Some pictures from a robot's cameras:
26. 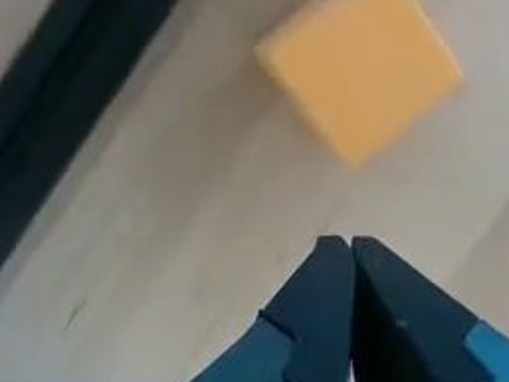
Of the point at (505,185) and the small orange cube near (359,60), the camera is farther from the point at (505,185).
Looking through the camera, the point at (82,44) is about 13.4 cm away.
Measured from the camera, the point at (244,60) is 15.2 cm away.
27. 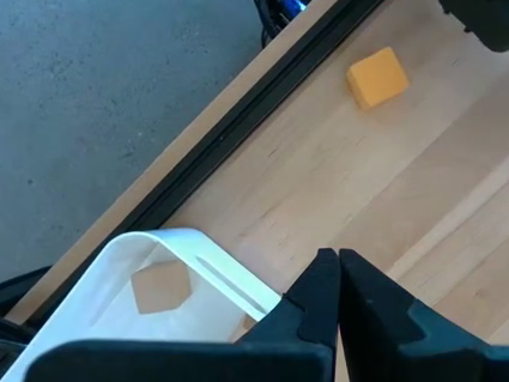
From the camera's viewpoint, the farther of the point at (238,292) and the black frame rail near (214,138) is the black frame rail near (214,138).
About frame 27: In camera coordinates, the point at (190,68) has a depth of 116.0 cm.
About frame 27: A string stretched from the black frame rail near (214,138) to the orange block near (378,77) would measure 12.2 cm.
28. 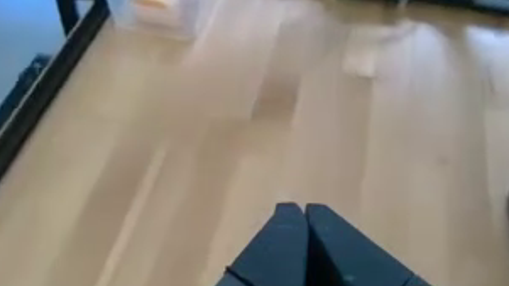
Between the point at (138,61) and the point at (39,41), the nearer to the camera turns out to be the point at (138,61).
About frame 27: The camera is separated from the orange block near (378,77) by 25.5 cm.
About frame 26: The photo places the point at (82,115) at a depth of 14.0 cm.
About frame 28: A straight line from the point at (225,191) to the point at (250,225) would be 5.0 cm long.
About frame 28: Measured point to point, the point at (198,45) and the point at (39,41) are 149.5 cm apart.
